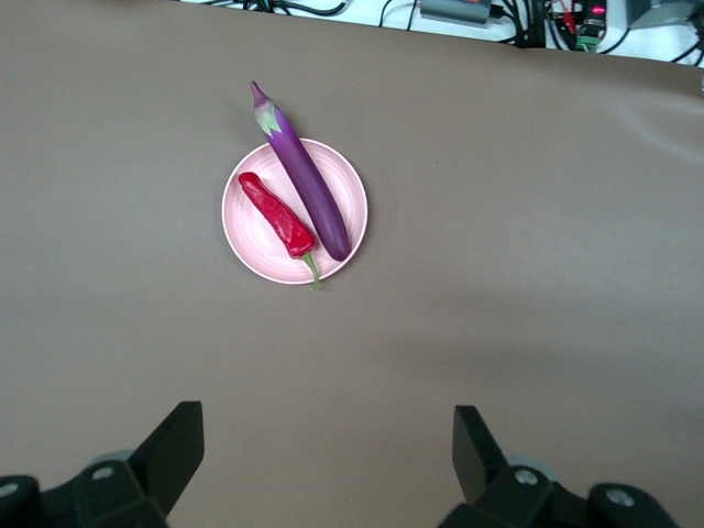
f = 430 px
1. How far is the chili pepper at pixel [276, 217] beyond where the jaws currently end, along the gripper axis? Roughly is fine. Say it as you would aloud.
Forty-one centimetres
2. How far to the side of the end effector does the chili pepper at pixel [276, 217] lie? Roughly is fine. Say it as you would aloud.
Nine centimetres to the left
